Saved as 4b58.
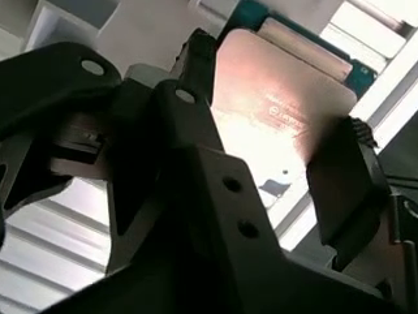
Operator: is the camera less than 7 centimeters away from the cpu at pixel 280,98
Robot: No
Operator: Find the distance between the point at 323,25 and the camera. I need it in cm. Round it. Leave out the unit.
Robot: 29
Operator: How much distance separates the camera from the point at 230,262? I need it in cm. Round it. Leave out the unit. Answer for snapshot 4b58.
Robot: 7
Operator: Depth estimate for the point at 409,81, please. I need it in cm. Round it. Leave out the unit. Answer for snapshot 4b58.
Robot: 31
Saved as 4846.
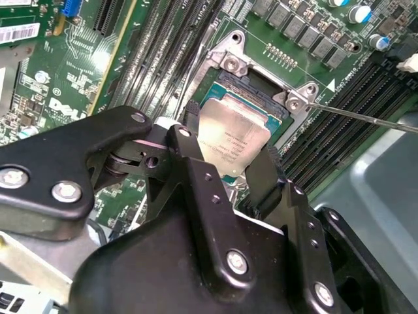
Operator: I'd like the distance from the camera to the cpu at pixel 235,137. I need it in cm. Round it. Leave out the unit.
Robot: 15
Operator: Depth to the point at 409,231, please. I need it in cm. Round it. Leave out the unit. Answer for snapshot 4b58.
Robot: 11
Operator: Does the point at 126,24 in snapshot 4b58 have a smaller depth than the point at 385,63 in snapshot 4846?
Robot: No
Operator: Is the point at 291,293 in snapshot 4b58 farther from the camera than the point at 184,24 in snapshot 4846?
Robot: No
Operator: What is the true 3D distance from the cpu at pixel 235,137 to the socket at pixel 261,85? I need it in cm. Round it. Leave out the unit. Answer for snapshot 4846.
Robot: 4
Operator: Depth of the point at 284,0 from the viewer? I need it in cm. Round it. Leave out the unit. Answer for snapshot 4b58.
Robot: 28
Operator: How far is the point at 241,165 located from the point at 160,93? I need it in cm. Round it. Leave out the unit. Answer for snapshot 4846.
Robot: 7
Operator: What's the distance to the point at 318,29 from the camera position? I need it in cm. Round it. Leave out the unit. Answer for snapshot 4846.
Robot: 14
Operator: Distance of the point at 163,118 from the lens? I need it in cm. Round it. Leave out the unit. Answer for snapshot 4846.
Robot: 12
